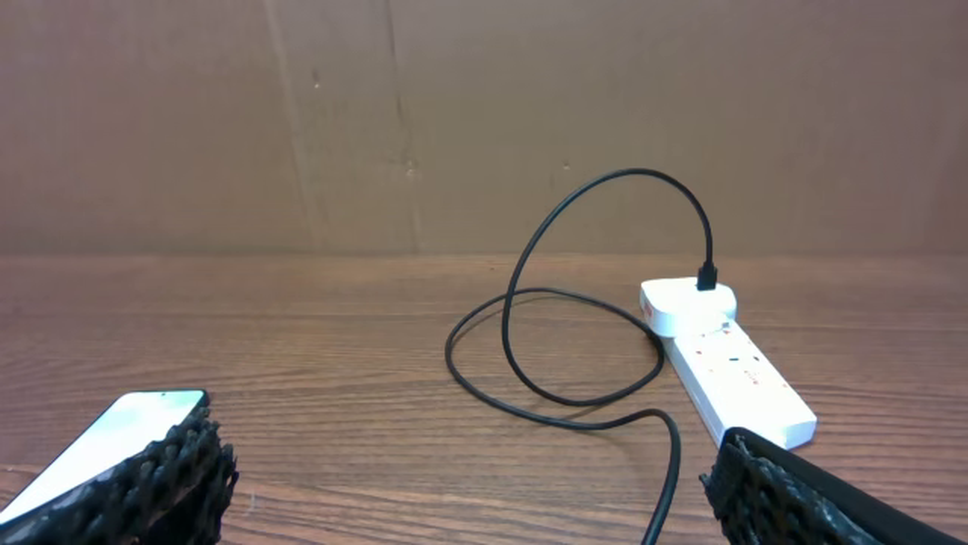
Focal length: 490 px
claw tip to the phone at <136, 423> distance:
389 millimetres
